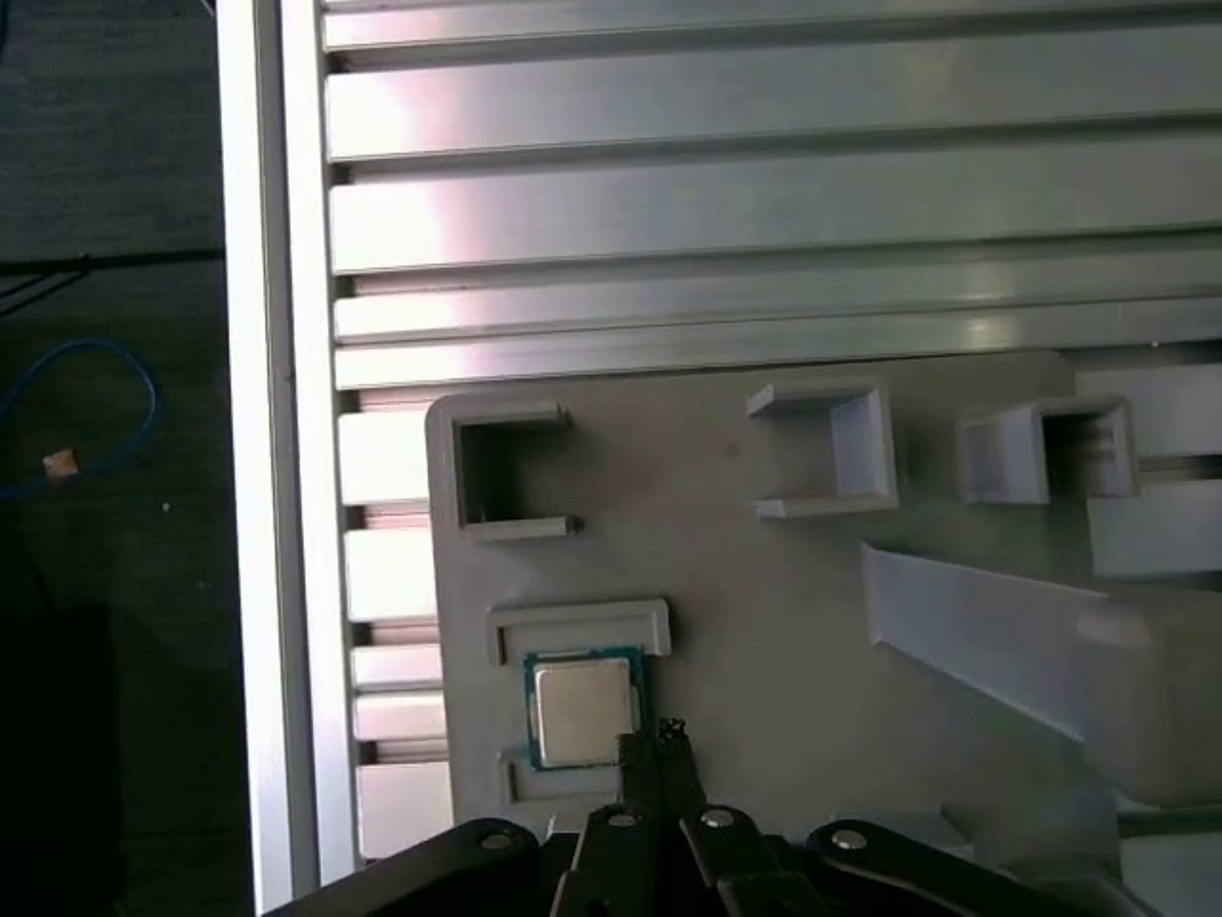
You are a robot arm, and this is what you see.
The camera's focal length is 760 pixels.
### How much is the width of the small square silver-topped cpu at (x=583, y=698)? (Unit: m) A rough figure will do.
0.03m

